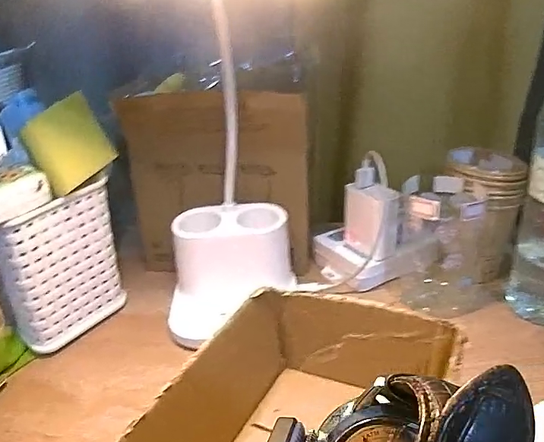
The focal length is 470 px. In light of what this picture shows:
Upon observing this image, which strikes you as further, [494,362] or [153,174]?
[153,174]

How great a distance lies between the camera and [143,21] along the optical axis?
440 mm

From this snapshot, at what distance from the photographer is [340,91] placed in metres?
0.471

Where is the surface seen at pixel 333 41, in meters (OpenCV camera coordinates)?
(0.052, -0.180, 0.443)

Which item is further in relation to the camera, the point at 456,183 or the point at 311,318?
the point at 456,183

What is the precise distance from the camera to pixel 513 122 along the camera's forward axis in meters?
0.440

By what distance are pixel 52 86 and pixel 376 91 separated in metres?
0.350

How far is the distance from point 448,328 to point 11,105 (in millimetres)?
371

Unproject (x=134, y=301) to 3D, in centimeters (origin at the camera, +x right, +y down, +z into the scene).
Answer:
(-12.4, 6.7, 40.2)

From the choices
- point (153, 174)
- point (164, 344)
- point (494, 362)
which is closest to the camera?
point (494, 362)

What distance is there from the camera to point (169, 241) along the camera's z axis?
1.413ft

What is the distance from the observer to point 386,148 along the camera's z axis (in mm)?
473

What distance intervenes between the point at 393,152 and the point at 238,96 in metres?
0.198

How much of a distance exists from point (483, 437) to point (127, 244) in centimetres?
46.9

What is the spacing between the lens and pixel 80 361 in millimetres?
335

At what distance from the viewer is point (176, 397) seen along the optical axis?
0.219 m

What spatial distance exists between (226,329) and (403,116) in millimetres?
305

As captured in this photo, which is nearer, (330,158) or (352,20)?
(352,20)

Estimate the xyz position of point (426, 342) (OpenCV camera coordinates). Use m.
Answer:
(0.089, 0.069, 0.254)

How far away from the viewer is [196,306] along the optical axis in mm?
370

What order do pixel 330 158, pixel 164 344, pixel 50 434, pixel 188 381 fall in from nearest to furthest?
1. pixel 188 381
2. pixel 50 434
3. pixel 164 344
4. pixel 330 158

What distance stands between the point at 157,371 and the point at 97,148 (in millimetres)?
171

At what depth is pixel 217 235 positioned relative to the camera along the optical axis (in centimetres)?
35.5
